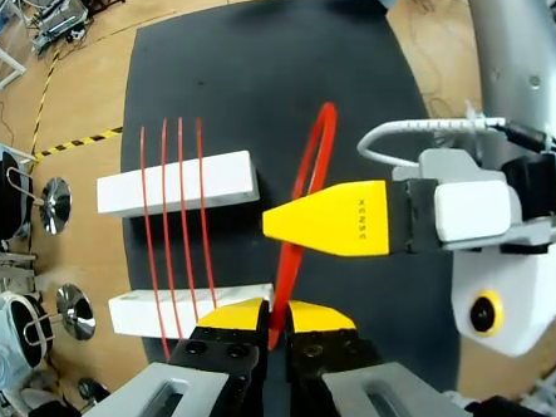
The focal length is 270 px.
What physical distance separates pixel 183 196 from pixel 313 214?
1.083 feet

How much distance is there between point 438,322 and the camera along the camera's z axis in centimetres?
46.0

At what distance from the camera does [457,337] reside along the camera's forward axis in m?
0.45

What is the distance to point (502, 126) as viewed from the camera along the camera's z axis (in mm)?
121

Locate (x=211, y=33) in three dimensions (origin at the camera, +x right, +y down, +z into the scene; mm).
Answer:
(-167, -430, 540)

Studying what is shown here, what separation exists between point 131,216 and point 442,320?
67.2 centimetres

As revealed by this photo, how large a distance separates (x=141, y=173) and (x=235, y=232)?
20.1cm

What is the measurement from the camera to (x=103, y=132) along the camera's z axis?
1348 millimetres

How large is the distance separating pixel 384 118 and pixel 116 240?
1424 mm

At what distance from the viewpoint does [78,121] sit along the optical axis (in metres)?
1.37

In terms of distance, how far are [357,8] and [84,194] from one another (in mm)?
1672

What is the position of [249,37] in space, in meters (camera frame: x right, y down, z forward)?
(-0.070, -0.405, 0.536)

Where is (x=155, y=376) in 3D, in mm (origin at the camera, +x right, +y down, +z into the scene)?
(-30, 43, 52)

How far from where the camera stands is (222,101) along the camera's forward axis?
1.704 ft

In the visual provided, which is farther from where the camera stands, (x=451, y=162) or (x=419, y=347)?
(x=419, y=347)

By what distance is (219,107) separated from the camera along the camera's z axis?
1.700ft

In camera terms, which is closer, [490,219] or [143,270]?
[490,219]

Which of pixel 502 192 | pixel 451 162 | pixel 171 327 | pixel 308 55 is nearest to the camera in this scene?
pixel 502 192

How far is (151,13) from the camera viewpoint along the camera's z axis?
1.44 metres

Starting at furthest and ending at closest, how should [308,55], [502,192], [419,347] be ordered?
[308,55]
[419,347]
[502,192]

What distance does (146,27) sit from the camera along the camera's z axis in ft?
1.81

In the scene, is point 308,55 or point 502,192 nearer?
point 502,192

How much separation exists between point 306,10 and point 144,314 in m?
0.76
